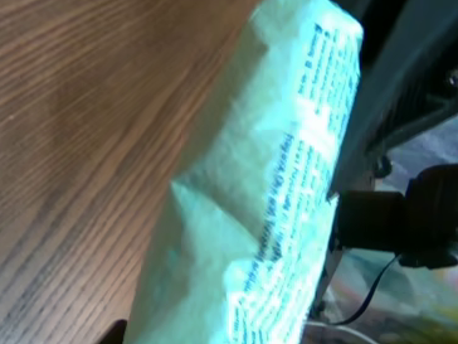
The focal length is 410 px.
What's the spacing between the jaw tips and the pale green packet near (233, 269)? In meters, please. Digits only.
0.034
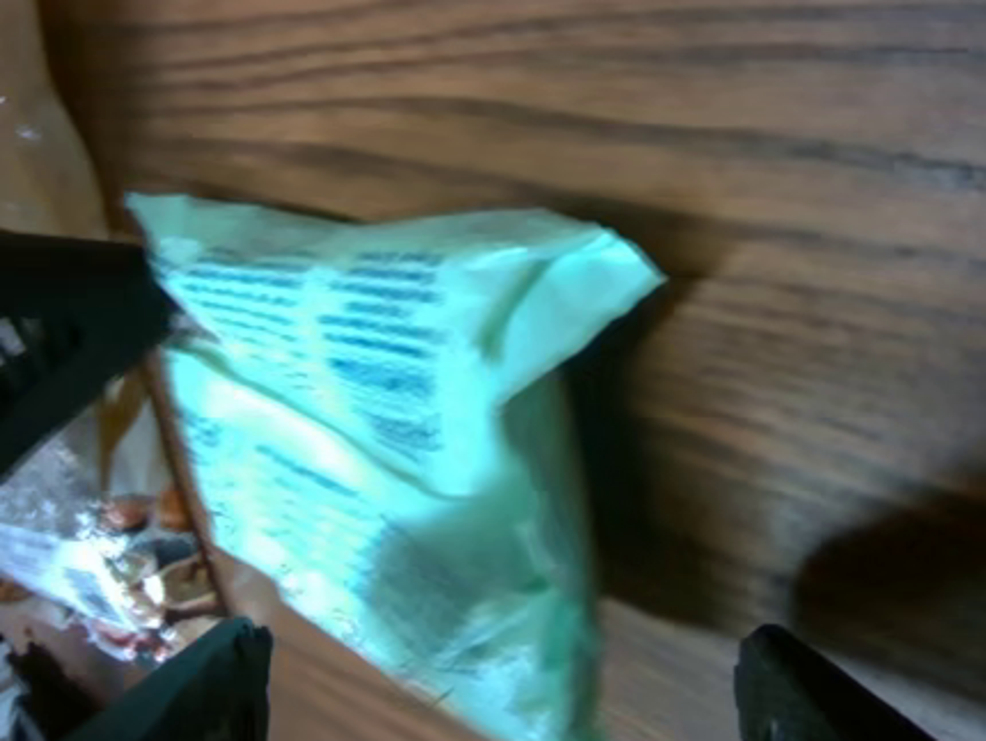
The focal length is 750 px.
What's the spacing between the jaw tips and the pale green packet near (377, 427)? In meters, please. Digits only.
0.036
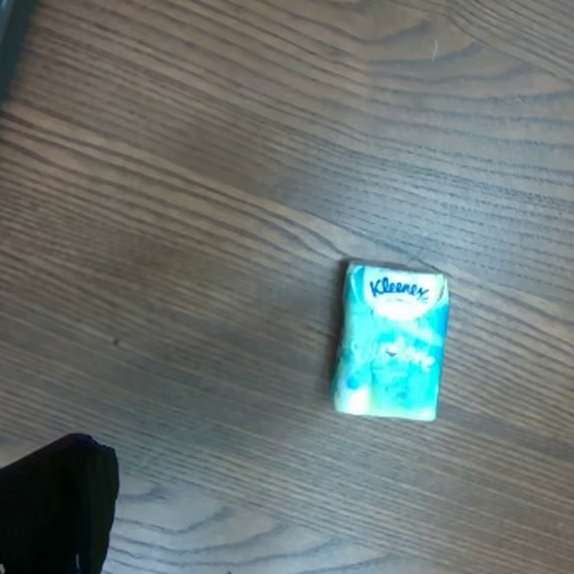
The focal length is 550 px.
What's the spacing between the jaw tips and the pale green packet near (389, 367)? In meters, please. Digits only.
0.174
